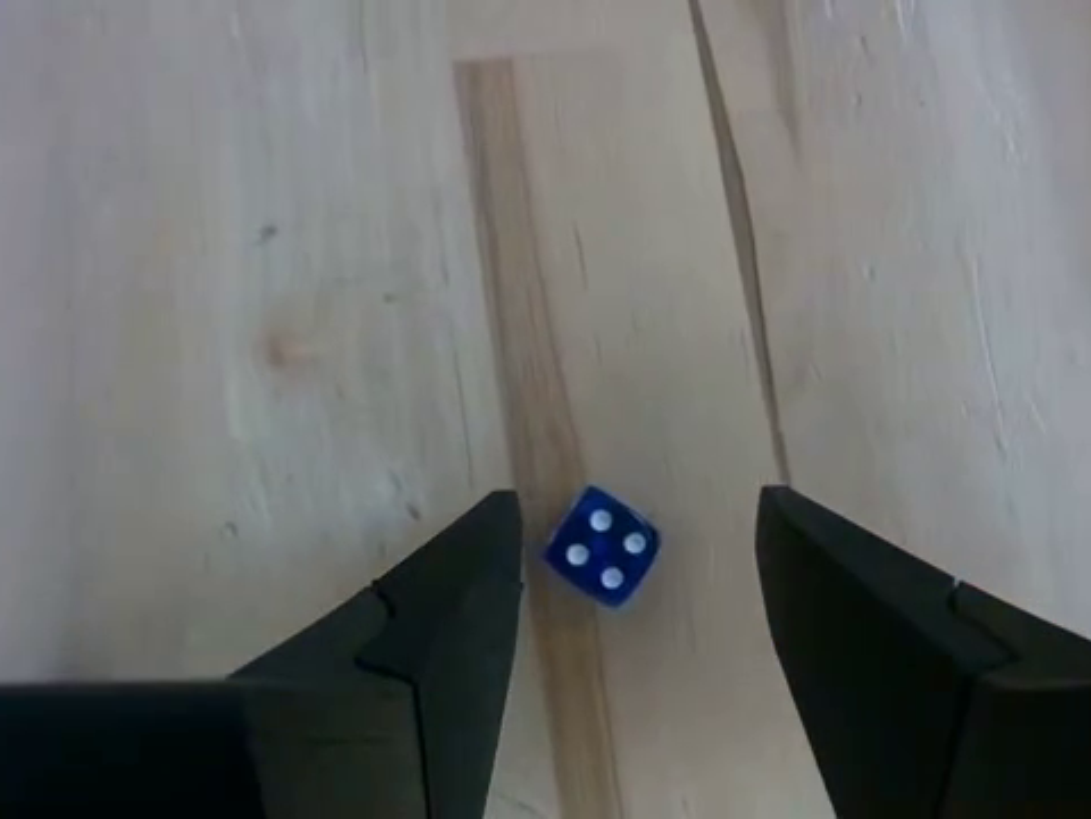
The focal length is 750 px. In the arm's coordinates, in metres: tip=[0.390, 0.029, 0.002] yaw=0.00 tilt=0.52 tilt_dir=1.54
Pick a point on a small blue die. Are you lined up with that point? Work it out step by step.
Small blue die: pixel (601, 553)
Going straight down, the gripper lands at: (658, 535)
Gap right in the picture ≈ -0.009 m
Gap up in the picture ≈ -0.003 m
Picture right, in the arm's axes = (cos(yaw), sin(yaw)) = (cos(0.00), sin(0.00)) = (1.000, 0.000)
Picture up, in the arm's axes = (-sin(yaw), cos(yaw)) = (0.000, 1.000)
Move = gap right × picture right + gap up × picture up = -0.009 × (1.000, 0.000) + (-0.003) × (0.000, 1.000) = (-0.009, -0.003) m
New position = tip + move = (0.390, 0.029) + (-0.009, -0.003) = (0.381, 0.026) m
Length of the move = √((-0.009)² + (-0.003)²) = 0.009 m
Lined up (within 0.02 m)? 0.009 < 0.02, so yes
